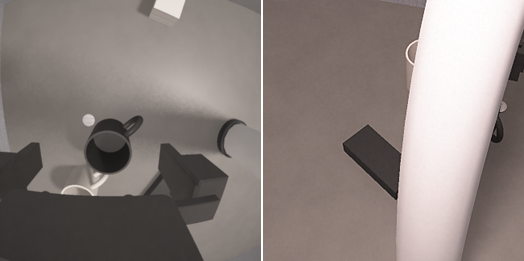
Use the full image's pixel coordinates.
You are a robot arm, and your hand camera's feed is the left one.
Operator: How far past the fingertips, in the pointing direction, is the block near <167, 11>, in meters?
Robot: 0.127 m
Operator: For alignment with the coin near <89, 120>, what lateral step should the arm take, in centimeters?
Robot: 3.2 cm left
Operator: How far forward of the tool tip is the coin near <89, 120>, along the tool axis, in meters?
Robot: 0.181 m
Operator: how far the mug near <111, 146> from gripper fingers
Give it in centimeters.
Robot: 18.7 cm
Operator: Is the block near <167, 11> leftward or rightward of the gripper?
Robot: Right
